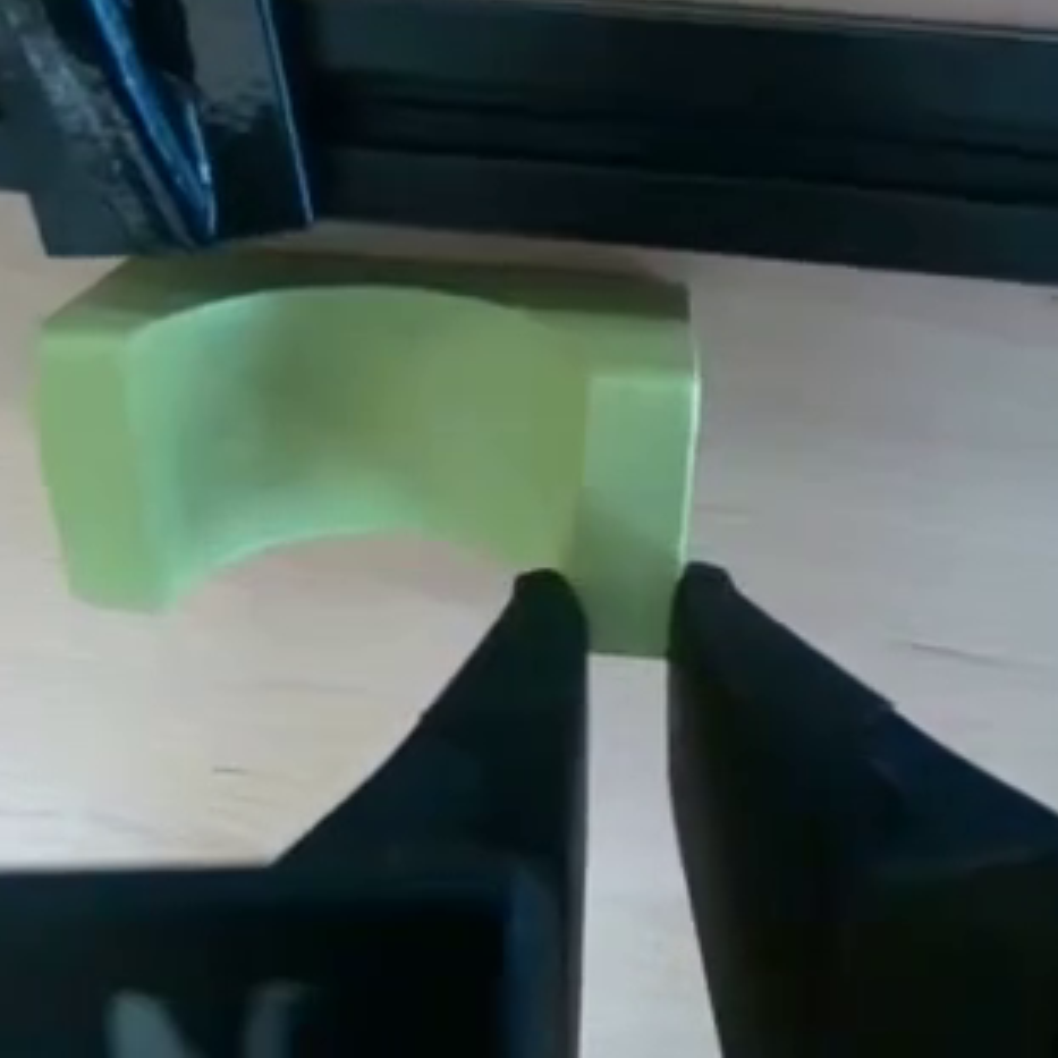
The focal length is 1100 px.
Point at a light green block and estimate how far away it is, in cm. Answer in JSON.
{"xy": [294, 396], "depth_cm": 11.8}
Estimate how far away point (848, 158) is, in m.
0.09
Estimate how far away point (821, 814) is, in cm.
6.2
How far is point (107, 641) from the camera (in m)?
0.14
